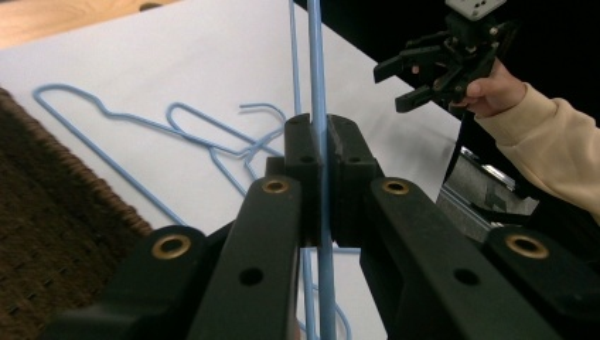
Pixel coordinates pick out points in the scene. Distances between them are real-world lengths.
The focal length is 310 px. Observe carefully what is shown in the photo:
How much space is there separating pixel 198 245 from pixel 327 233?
0.045 metres

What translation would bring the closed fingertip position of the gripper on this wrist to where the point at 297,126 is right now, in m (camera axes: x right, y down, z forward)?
(-0.006, -0.011, 0.002)

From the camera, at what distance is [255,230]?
63 mm

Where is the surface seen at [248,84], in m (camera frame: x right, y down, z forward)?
(-0.073, -0.120, 0.431)

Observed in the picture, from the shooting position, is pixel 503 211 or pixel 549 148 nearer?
pixel 549 148

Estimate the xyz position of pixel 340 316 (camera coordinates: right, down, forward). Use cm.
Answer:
(3.8, 14.0, 29.3)

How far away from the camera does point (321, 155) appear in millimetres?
104

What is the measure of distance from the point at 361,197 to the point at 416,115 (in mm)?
509

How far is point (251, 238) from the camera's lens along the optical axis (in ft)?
0.200

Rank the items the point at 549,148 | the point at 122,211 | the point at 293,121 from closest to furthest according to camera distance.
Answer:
the point at 293,121 < the point at 122,211 < the point at 549,148

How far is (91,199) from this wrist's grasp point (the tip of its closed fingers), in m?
0.148

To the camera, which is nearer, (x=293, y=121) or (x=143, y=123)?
(x=293, y=121)

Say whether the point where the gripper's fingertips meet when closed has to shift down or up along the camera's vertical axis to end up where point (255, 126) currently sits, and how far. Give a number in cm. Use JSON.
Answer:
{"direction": "up", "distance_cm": 5.1}

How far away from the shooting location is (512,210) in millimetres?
1637

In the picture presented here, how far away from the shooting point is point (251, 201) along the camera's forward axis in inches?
2.87

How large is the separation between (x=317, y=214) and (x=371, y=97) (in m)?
0.473

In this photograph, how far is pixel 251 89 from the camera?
427mm

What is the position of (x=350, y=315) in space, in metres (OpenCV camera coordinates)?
(0.049, 0.141, 0.298)

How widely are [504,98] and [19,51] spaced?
0.559 metres

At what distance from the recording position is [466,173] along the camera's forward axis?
1662 mm

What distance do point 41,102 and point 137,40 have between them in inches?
5.86

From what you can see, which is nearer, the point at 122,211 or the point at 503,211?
the point at 122,211

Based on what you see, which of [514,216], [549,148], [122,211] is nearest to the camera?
[122,211]

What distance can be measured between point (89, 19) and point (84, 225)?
0.322 meters

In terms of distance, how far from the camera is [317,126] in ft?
0.363

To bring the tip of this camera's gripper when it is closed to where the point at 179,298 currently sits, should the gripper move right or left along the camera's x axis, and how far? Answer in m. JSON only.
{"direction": "left", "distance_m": 0.025}

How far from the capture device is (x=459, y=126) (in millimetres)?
577
